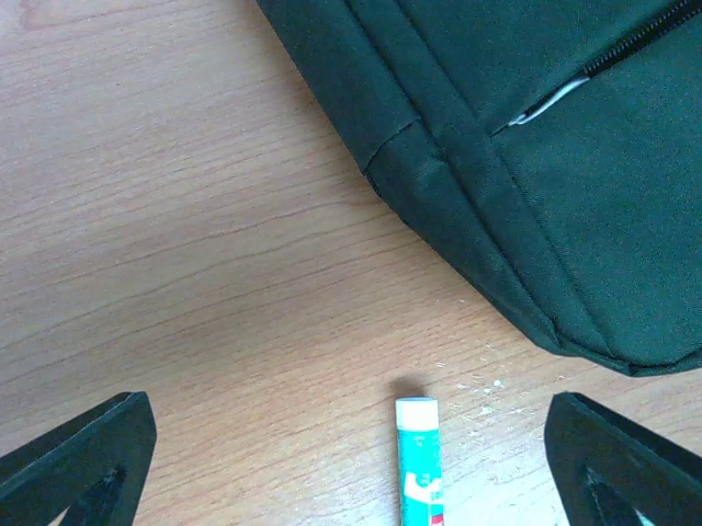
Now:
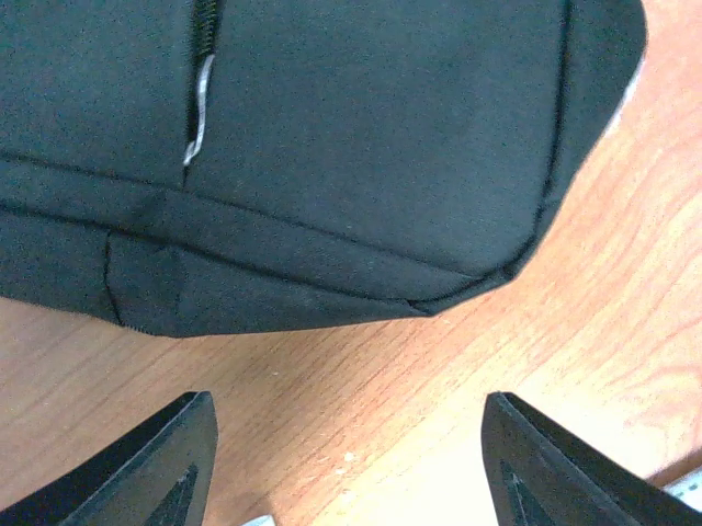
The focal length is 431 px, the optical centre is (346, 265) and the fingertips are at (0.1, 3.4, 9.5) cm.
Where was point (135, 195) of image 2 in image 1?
[459, 113]
